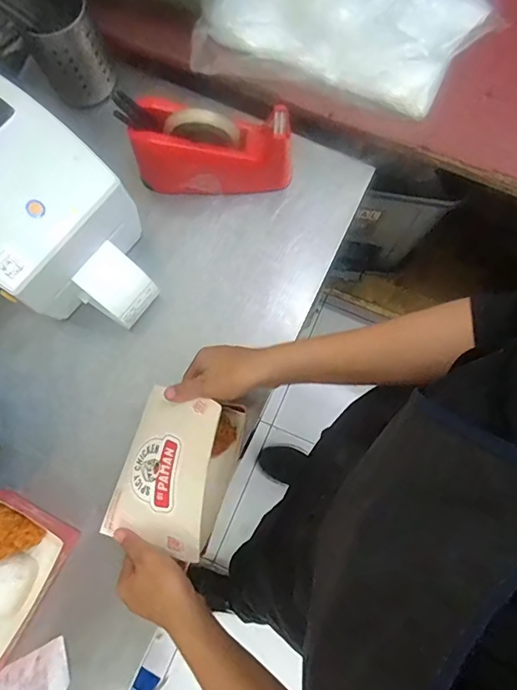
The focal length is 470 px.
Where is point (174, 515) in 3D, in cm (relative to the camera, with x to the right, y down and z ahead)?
(-8.5, 17.2, 46.5)

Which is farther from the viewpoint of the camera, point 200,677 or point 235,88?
point 235,88

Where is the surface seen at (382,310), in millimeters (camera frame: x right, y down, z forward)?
(326, -90, 1233)

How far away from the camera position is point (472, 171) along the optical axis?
2.087ft

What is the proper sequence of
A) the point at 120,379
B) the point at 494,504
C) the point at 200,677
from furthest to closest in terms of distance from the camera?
the point at 120,379 → the point at 200,677 → the point at 494,504

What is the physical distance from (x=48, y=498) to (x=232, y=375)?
301 mm

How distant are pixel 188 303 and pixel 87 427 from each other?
0.679 feet

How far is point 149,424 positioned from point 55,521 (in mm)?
185

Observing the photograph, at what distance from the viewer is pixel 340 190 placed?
0.650 metres

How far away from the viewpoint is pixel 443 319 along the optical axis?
0.398m

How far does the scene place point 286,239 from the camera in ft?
2.122

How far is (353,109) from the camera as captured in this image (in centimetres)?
64.4

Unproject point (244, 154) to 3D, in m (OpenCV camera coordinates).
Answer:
(-0.018, -0.242, 0.606)

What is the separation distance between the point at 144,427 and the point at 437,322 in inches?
12.78

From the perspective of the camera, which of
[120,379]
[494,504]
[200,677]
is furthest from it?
[120,379]

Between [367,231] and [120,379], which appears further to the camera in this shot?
[367,231]

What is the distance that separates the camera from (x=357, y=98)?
636 mm

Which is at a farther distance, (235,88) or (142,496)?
(235,88)

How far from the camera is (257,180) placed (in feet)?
2.106

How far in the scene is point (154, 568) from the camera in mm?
439

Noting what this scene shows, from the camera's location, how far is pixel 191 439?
18.41 inches

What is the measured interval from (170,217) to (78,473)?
1.169 ft

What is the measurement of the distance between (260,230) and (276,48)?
0.768ft
